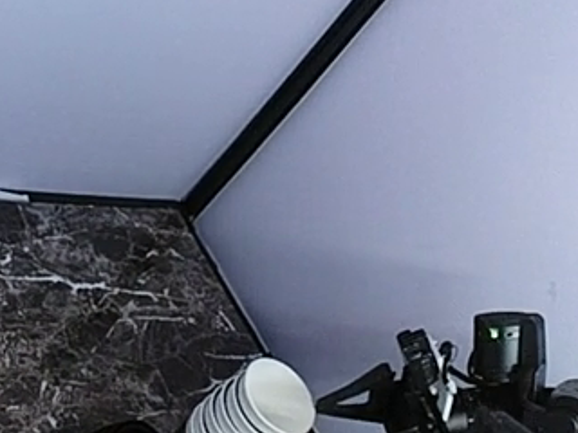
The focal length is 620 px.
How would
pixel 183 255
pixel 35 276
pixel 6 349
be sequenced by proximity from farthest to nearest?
pixel 183 255 > pixel 35 276 > pixel 6 349

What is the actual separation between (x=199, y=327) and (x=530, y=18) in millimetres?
645

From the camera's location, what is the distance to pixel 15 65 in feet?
2.17

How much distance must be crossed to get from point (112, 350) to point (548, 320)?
1.870ft

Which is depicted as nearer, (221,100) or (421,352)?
(421,352)

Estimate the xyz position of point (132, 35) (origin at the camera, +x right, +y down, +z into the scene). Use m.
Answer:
(-0.195, -0.227, 0.737)

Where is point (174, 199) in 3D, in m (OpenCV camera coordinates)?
(-0.207, -0.030, 1.109)

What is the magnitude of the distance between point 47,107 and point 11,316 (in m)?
0.27

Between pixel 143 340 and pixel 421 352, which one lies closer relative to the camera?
pixel 421 352

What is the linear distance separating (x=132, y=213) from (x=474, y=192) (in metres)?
0.52

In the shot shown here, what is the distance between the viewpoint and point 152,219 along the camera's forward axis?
0.99 metres

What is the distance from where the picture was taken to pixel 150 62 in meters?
0.79

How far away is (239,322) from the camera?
0.96m

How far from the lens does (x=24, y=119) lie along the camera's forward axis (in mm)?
738

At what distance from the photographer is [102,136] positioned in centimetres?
85.4

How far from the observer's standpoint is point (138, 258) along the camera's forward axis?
35.49 inches

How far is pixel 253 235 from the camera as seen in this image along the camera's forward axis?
3.511 feet

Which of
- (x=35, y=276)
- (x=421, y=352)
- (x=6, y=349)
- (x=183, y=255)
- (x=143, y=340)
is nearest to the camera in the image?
(x=421, y=352)

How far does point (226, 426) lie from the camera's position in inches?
22.83

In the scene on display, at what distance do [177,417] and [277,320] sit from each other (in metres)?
0.32

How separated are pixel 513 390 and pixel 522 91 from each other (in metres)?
0.43

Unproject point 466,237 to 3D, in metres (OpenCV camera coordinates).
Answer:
(0.252, 0.033, 0.858)

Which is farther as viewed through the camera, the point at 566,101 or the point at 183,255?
the point at 183,255
